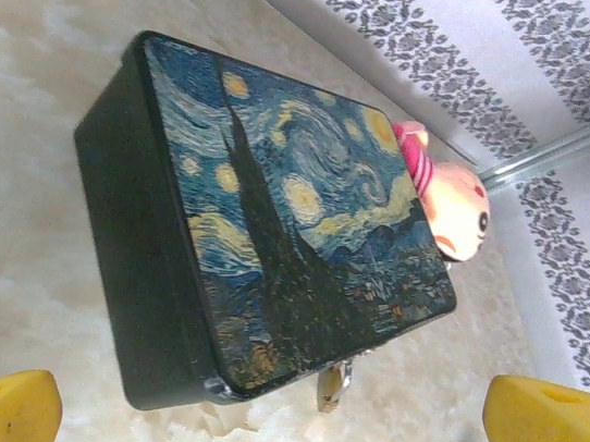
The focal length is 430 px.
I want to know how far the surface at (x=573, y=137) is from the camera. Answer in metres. Approximately 0.782 metres
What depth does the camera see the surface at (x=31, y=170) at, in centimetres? Approximately 22.4 centimetres
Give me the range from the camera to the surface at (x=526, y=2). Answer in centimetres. Approximately 54.6 centimetres
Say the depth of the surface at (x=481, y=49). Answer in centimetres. Approximately 60.4 centimetres
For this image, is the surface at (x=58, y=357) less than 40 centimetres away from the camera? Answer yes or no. Yes
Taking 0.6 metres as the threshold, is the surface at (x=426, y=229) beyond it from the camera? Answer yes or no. No
